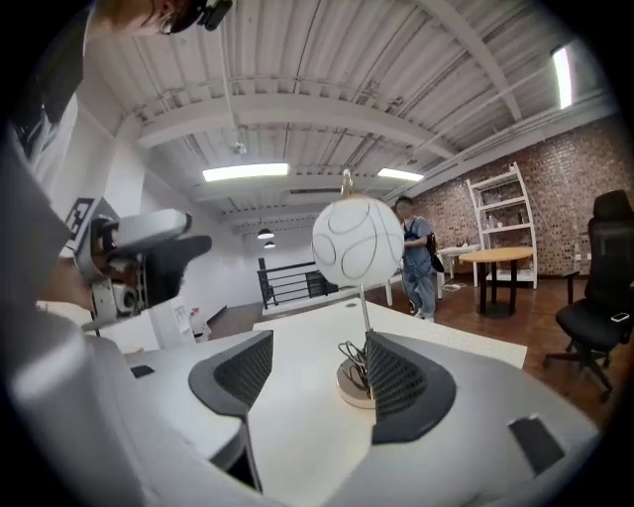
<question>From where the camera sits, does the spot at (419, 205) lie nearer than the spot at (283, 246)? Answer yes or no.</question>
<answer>Yes.</answer>
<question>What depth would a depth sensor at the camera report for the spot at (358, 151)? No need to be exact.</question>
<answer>That's 2.6 m.</answer>
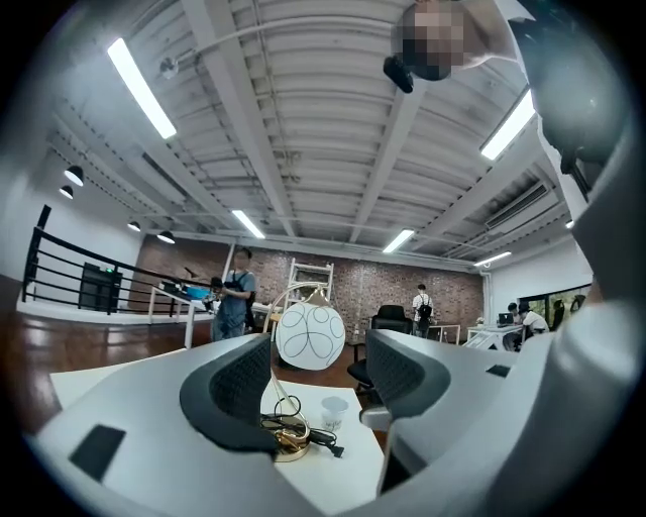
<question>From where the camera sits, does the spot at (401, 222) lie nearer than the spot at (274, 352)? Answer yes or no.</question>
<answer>No.</answer>
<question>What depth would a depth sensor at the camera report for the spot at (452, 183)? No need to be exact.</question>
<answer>That's 1.9 m.</answer>
